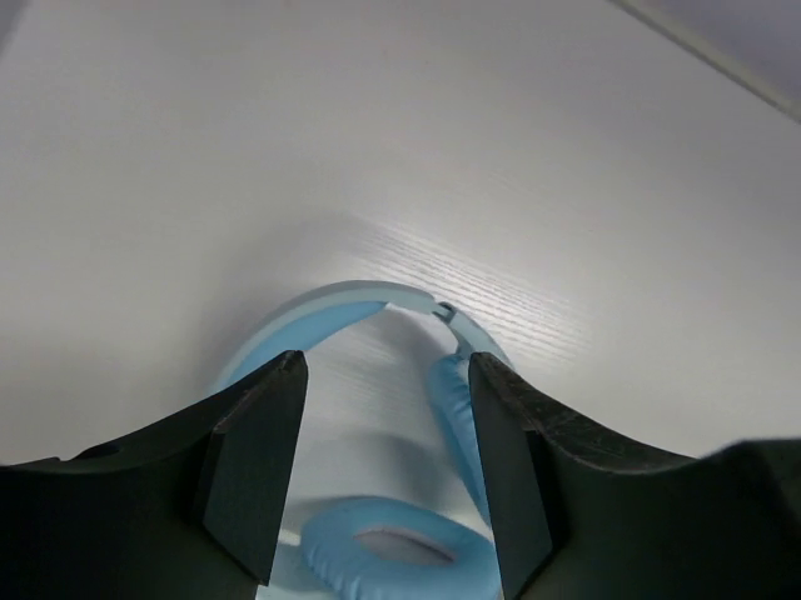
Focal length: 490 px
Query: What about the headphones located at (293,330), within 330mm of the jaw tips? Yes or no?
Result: yes
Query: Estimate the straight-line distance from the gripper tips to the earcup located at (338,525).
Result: The distance separating the earcup located at (338,525) from the fingertips is 19.4cm.
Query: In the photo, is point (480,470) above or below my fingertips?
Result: In the photo, point (480,470) is below the fingertips.
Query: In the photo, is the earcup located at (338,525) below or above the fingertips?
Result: The earcup located at (338,525) appears below the fingertips in the photo.
